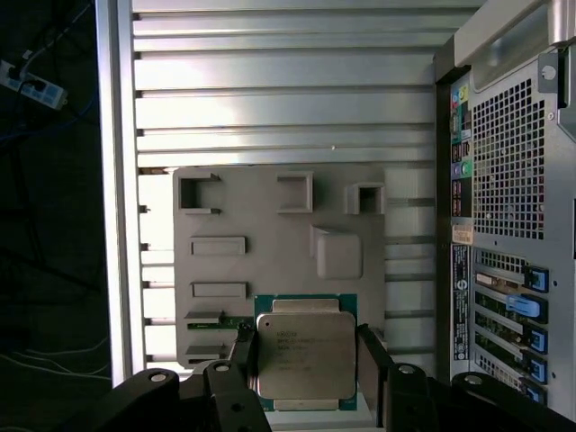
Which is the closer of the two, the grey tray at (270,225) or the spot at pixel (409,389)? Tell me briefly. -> The spot at pixel (409,389) is in front.
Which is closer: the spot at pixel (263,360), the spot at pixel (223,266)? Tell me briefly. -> The spot at pixel (263,360).
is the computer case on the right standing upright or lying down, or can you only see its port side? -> its side with the ports and vent grille is facing into view, but it's hard to say which way up it is.
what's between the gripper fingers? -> a square computer processor
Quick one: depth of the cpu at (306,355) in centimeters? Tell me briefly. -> Approximately 15.1 centimetres.
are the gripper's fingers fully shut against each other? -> no, they're partly open with a gap between them.
